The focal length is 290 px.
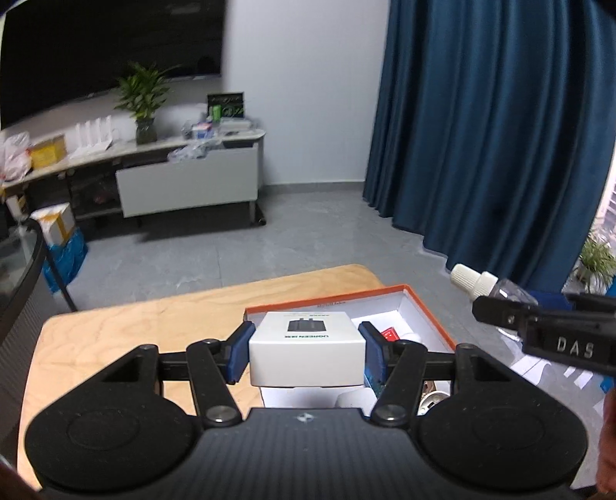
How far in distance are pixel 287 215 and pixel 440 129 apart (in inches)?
36.03

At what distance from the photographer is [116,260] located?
3.520 feet

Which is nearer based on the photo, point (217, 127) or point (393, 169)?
point (217, 127)

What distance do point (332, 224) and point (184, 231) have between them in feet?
2.490

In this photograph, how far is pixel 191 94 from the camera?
4.067 feet

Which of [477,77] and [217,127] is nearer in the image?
[477,77]

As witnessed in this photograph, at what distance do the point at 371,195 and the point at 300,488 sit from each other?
5.819 feet

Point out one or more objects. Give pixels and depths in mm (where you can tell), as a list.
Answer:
- small carton (305, 346): 116 mm
- open box (423, 307)
- table (134, 327): 332 mm

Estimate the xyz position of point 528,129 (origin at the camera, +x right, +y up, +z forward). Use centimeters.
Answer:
(81.9, 50.1, 75.0)

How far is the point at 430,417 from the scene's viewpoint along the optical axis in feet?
0.177

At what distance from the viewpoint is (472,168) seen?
1.037 metres

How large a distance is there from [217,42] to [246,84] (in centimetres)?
30.3

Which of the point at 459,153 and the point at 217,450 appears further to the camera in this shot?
the point at 459,153

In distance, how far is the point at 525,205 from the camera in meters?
0.841

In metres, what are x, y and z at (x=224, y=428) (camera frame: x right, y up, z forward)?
(-0.018, -0.035, 0.052)

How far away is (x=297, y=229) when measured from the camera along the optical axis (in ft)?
4.630

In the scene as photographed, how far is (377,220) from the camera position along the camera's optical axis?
1590 millimetres

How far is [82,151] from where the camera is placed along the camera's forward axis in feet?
3.432
